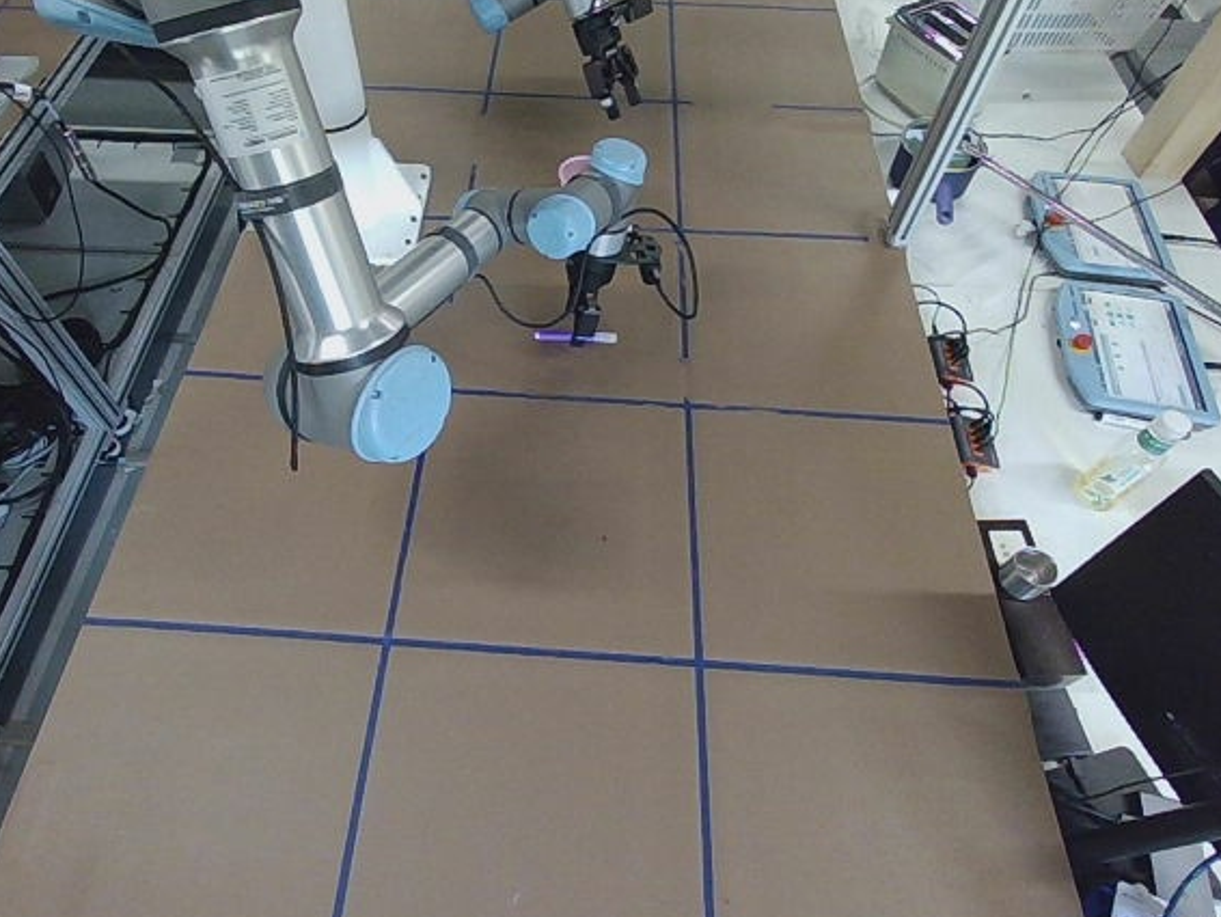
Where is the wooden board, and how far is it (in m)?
(1189, 108), 1.594 m
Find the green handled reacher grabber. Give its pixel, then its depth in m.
(1125, 247), 1.447 m
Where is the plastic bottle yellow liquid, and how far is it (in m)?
(1105, 480), 1.207 m
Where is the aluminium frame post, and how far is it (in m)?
(967, 113), 1.202 m
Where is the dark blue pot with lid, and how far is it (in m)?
(958, 182), 1.647 m
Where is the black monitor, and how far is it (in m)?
(1146, 618), 0.860 m
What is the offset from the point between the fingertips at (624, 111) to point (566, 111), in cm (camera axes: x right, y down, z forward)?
-9.5, -10.0, 26.0
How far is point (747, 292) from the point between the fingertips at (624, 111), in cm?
39.5
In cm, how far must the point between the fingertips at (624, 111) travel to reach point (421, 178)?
40.3
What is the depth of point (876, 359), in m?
1.298
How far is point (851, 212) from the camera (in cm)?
150.2
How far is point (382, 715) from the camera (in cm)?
97.4
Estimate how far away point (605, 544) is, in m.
1.104
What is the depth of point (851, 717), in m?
0.973
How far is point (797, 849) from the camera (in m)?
0.890
